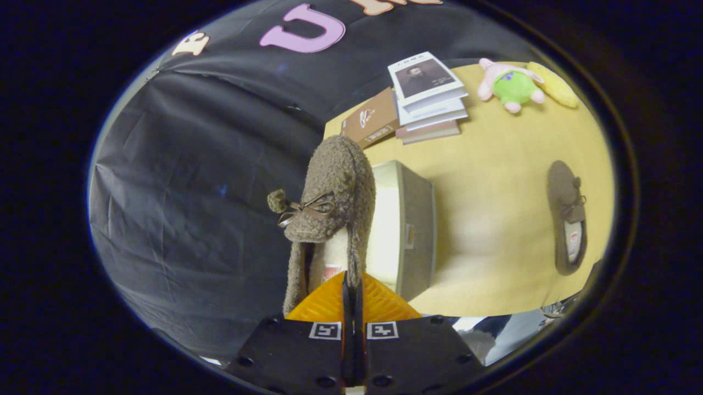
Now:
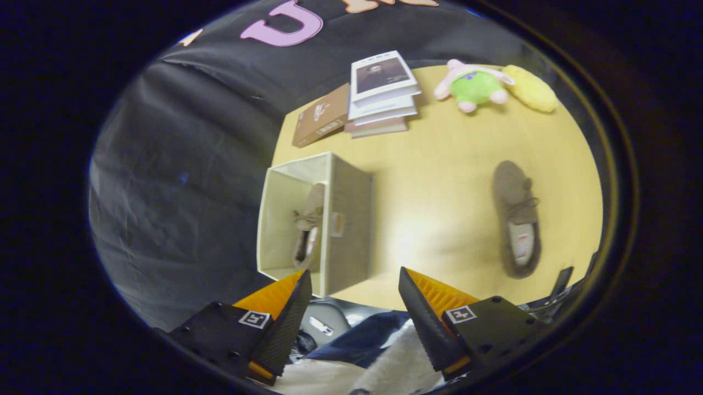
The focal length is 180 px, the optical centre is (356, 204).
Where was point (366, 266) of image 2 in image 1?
[429, 275]
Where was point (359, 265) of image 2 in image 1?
[424, 275]
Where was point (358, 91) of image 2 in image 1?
[405, 95]
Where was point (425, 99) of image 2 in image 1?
[471, 100]
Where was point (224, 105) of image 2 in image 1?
[260, 116]
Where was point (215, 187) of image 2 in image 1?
[260, 198]
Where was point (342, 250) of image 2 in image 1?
[413, 261]
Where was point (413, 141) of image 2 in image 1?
[468, 145]
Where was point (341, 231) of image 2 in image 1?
[412, 242]
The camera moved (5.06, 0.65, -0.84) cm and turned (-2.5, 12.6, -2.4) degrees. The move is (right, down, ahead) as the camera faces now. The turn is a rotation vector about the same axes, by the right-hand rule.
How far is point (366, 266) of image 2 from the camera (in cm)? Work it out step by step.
Same point in image 1: (429, 275)
Lens distortion: too large to triangulate
Estimated depth: about 38.1 cm
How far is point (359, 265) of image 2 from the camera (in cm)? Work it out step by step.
Same point in image 1: (424, 275)
Lens distortion: too large to triangulate
Estimated depth: about 34.9 cm
